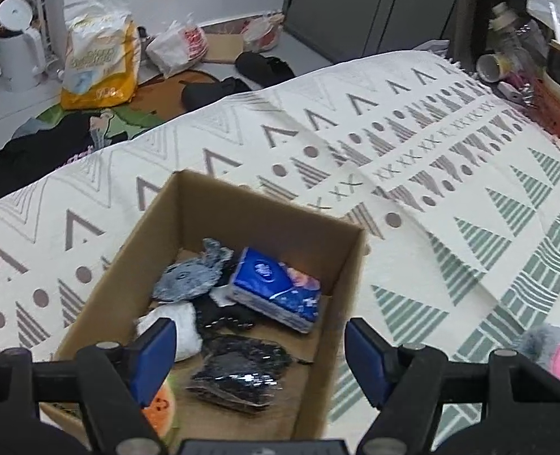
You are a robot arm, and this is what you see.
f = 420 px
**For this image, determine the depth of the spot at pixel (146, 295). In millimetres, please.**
About 318mm.

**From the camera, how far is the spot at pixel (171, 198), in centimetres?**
About 31.6cm.

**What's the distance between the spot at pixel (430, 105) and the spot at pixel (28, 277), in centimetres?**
About 56.6cm.

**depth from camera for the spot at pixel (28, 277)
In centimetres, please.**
About 33.0cm.

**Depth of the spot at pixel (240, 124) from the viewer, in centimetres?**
About 48.7cm.

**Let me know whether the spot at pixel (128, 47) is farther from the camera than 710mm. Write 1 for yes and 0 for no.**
1

